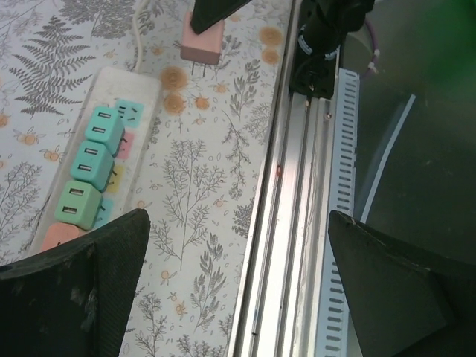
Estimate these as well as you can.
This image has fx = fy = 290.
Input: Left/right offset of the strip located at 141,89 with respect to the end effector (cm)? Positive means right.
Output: -12.3
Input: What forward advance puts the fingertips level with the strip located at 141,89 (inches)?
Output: 9.5
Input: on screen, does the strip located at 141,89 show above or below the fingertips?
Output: above
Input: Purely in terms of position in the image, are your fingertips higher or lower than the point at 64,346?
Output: higher
